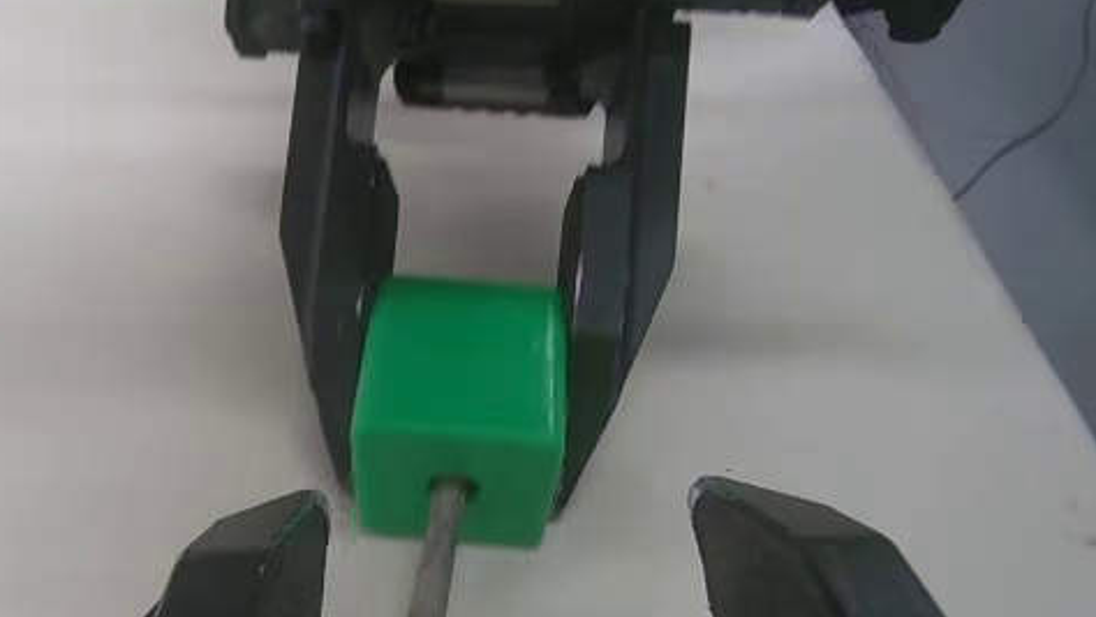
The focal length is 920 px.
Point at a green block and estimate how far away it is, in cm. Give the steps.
Pixel: (463, 359)
Edge pixels: (358, 404), (563, 418)
Span in the image = sqrt((563 - 358)**2 + (418 - 404)**2) = 205 px
Real span ~ 2.8 cm
Distance from the camera = focal length * real span / span in the image = 920 * 2.8 / 205 = 12.6 cm
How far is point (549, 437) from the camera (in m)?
0.122
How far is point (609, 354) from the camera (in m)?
0.132
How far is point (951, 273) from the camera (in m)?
0.179
